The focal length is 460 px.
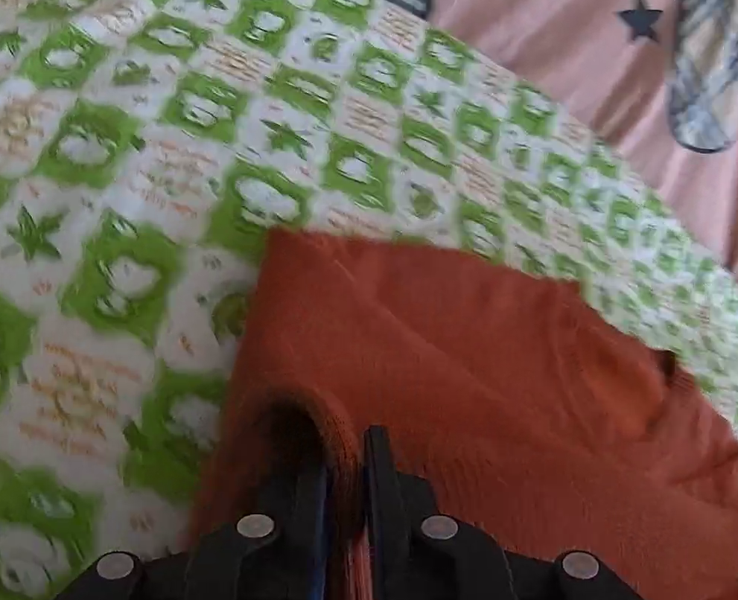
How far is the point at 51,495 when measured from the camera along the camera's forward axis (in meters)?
0.10

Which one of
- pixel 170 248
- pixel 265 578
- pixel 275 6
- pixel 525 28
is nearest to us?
pixel 265 578

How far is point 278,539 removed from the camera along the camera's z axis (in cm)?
6.8

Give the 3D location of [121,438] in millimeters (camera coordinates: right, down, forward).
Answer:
(-72, 40, 117)

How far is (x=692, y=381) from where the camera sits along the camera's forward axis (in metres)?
0.29

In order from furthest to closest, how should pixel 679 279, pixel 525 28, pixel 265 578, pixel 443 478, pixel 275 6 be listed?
pixel 679 279, pixel 525 28, pixel 275 6, pixel 443 478, pixel 265 578

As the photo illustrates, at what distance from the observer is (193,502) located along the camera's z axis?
0.12 metres

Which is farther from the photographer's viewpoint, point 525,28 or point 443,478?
point 525,28

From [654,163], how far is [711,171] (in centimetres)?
7.7

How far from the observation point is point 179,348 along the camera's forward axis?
14.1 centimetres

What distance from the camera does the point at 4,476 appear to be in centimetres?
9.1

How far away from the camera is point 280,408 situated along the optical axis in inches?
4.22

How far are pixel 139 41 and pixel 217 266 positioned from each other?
0.14 m

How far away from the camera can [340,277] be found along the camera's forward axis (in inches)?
6.38

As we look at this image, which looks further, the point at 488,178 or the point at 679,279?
the point at 679,279

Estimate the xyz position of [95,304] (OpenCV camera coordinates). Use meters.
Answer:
(-0.090, 0.001, 0.132)

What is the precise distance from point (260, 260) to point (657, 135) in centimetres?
36.9

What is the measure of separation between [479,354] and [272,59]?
0.640 feet

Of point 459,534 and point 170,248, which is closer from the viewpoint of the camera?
point 459,534

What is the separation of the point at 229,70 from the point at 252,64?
0.02m

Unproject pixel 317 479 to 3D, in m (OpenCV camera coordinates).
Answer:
(-0.010, 0.036, 0.086)

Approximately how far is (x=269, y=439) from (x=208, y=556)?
46 mm

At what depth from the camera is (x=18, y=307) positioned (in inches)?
4.59
